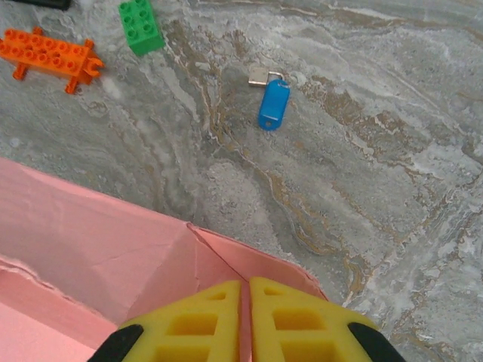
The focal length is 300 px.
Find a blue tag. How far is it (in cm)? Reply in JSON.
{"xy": [277, 90], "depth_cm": 27.2}
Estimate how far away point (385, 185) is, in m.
0.253
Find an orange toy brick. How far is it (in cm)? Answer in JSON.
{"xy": [34, 52], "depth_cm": 29.4}
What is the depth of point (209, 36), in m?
0.296
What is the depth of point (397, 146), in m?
0.257
